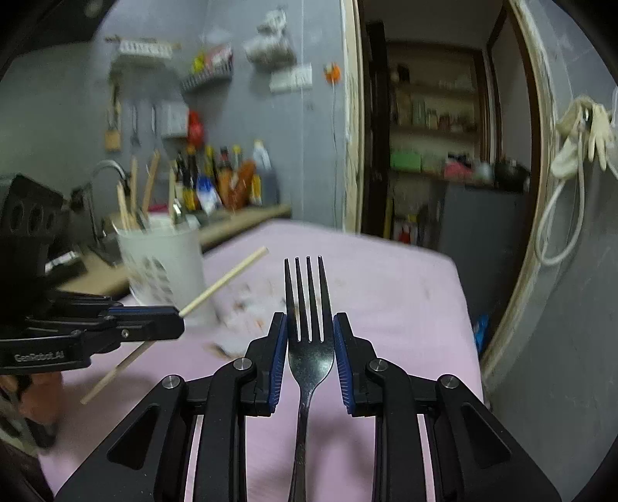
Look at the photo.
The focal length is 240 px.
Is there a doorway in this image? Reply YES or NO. YES.
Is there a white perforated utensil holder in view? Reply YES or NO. YES.
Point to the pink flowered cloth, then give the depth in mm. [386, 293], 336 mm
